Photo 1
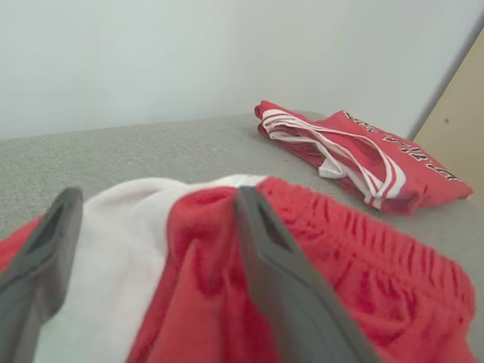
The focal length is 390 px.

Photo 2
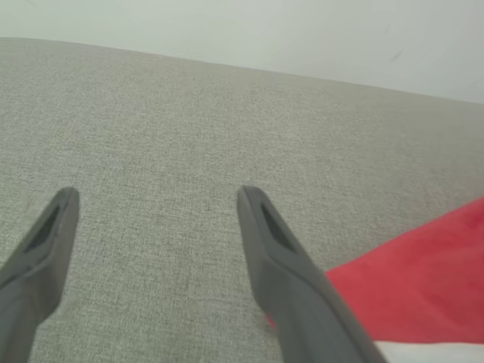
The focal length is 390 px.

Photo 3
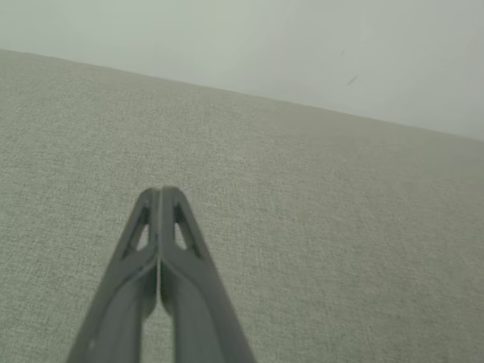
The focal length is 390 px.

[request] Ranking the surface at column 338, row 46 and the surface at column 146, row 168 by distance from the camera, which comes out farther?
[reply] the surface at column 338, row 46
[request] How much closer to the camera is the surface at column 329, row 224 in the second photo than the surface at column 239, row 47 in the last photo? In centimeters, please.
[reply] 37.8 cm
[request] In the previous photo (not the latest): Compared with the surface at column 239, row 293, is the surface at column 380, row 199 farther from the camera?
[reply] yes
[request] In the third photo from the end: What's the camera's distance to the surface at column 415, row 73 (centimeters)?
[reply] around 116.1 cm
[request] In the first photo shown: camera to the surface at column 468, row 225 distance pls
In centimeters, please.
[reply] around 46.6 cm
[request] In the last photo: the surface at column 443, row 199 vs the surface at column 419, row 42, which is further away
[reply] the surface at column 419, row 42
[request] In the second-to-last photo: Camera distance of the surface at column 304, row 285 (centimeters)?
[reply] around 8.2 cm
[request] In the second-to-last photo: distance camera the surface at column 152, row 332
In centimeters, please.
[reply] around 18.0 cm
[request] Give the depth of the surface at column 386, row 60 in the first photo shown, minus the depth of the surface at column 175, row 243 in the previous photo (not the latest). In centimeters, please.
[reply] 80.0 cm
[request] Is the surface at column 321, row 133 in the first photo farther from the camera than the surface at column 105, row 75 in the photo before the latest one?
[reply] yes
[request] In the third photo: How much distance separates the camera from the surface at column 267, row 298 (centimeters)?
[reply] around 23.3 cm
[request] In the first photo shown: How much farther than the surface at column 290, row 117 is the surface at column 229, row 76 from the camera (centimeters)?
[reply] around 23.5 cm
